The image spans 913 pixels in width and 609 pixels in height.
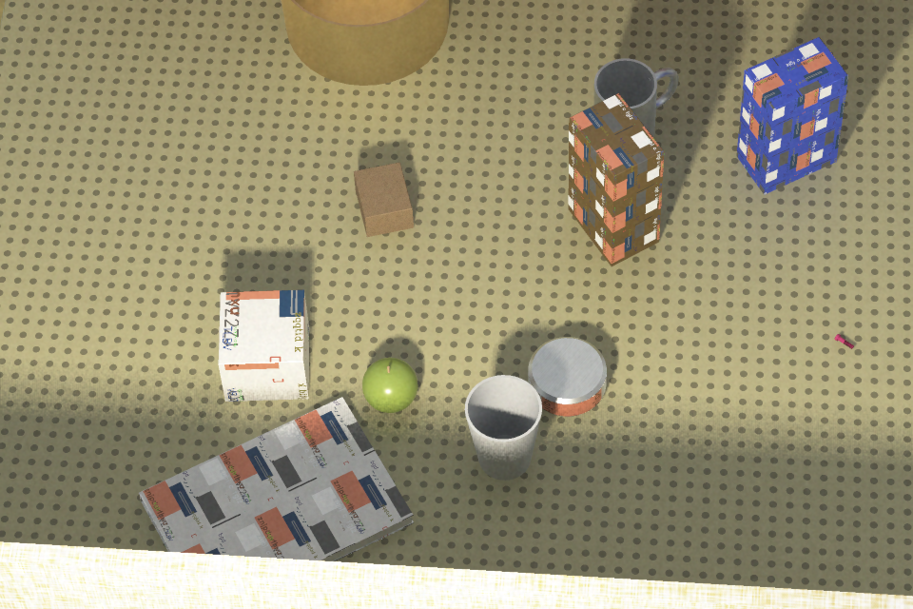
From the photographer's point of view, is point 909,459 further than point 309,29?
No

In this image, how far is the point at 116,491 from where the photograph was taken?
307.0 cm

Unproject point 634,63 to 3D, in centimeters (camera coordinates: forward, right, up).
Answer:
(324.5, 20.2, 27.3)

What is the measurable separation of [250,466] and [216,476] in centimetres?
3.8

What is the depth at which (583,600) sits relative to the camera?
8.626 ft

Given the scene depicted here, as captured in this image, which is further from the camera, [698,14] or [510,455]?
[698,14]

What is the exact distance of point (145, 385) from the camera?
313.9 centimetres

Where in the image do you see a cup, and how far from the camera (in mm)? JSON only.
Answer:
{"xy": [503, 424], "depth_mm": 3074}

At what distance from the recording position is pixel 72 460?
3.09 metres

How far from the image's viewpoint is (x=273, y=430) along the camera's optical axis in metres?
3.08

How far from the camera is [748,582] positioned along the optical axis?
9.808 ft

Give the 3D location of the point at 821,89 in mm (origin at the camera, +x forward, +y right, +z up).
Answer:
(3129, 399, 234)

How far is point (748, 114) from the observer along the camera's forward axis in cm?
318.7

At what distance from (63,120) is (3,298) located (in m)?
0.25

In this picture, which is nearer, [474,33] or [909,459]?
[909,459]

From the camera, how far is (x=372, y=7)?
3.41 meters

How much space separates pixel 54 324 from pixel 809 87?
87.5cm
